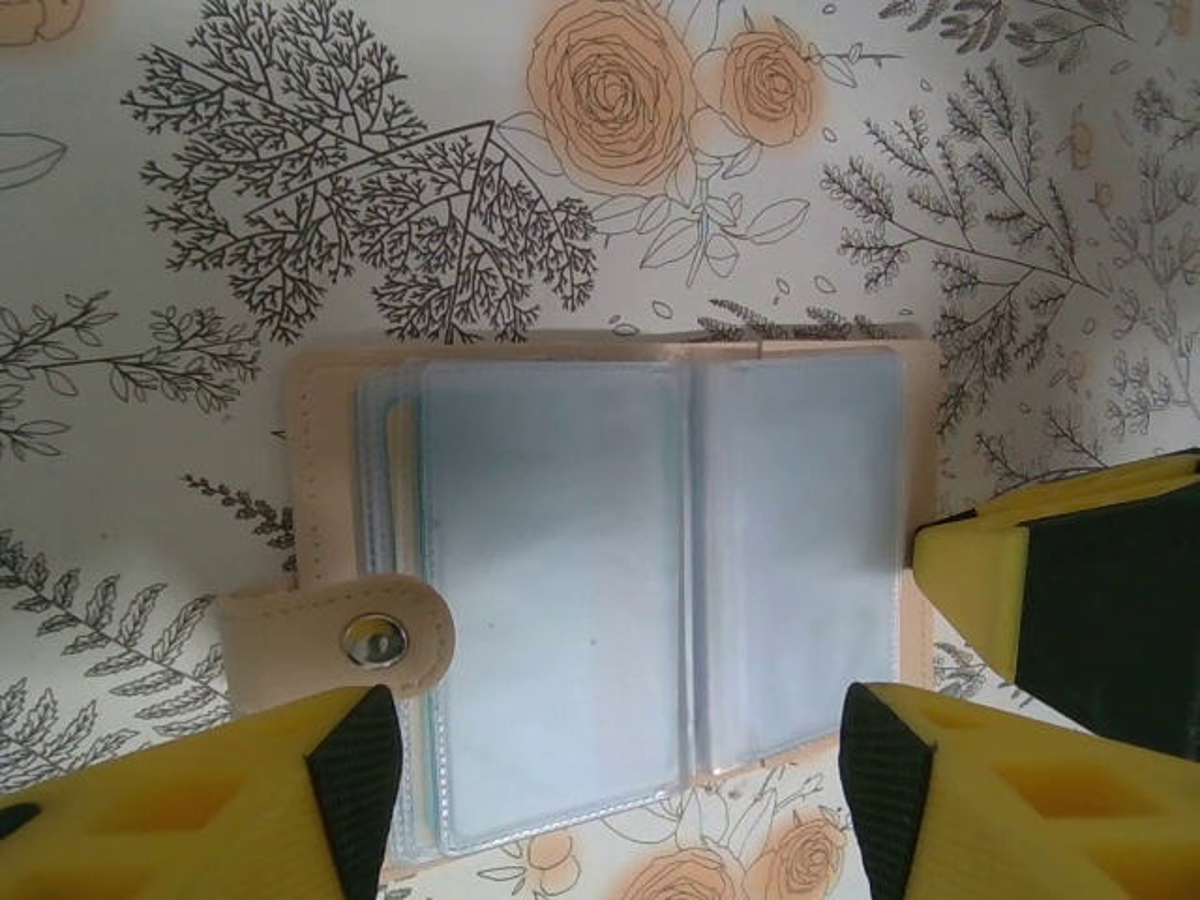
Which side edge of the image, left or right, would the round metal snap reach first if pushed sideways along the shortest route out? Left.
Does the round metal snap lie within pixel columns 0 to width / 2? Yes.
